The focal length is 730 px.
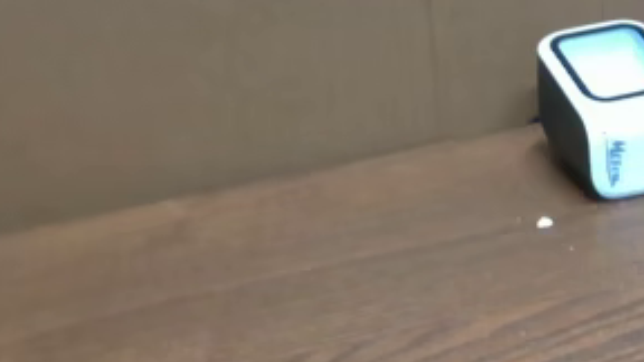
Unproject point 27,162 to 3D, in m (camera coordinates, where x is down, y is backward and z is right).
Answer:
(-0.015, -0.622, -0.252)

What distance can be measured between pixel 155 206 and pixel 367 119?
19.8 cm

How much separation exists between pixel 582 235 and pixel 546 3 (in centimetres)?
23.1

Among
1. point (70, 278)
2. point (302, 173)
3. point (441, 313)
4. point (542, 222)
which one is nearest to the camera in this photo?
point (441, 313)

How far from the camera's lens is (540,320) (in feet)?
1.299

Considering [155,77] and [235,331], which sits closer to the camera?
[235,331]

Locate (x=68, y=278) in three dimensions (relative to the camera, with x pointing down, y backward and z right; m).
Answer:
(0.072, -0.530, -0.188)

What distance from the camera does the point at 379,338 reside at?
0.405 meters

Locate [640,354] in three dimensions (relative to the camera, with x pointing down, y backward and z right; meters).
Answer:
(0.087, -0.358, 0.160)

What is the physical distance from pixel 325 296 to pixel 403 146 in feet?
0.761

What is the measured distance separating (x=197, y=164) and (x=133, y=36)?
119 mm

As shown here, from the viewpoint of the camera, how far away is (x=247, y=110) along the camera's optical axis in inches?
24.53

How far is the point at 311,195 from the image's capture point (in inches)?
23.24

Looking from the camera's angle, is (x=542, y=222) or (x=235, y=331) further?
(x=542, y=222)

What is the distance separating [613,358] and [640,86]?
22.3 cm

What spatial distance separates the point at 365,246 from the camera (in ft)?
1.642

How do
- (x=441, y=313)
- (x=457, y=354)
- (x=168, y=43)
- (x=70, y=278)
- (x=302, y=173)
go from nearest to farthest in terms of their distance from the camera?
(x=457, y=354) → (x=441, y=313) → (x=70, y=278) → (x=168, y=43) → (x=302, y=173)

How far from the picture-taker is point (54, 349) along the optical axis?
0.449 m

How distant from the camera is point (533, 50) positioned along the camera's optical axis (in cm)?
62.7

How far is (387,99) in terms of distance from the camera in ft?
2.070

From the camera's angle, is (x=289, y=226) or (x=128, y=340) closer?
(x=128, y=340)

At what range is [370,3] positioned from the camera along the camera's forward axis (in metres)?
0.600

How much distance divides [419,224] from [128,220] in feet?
0.815
